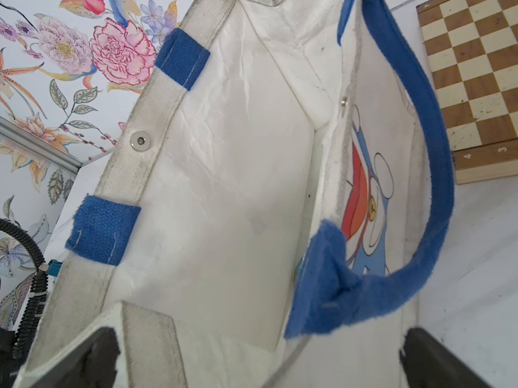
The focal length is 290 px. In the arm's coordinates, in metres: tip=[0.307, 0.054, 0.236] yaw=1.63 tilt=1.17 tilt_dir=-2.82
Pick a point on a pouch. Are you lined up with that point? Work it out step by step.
Pouch: at (235, 200)
Going straight down, the gripper lands at: (400, 386)
Gap right in the picture ≈ -0.086 m
Gap up in the picture ≈ 0.131 m
Picture right, in the arm's axes = (cos(yaw), sin(yaw)) = (cos(1.63), sin(1.63)) = (-0.059, 0.998)
Picture up, in the arm's axes = (-sin(yaw), cos(yaw)) = (-0.998, -0.059)
Move = gap right * picture right + gap up * picture up = -0.086 * (-0.059, 0.998) + 0.131 * (-0.998, -0.059) = (-0.126, -0.094) m
New position = tip + move = (0.307, 0.054) + (-0.126, -0.094) = (0.181, -0.040) m
Distance to move = sqrt((-0.126)^2 + (-0.094)^2) = 0.157 m
Lined up (within 0.02 m)? 0.157 >= 0.02, so no
